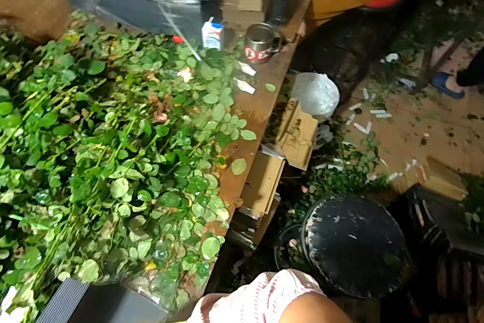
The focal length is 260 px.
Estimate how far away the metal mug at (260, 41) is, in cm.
92.8
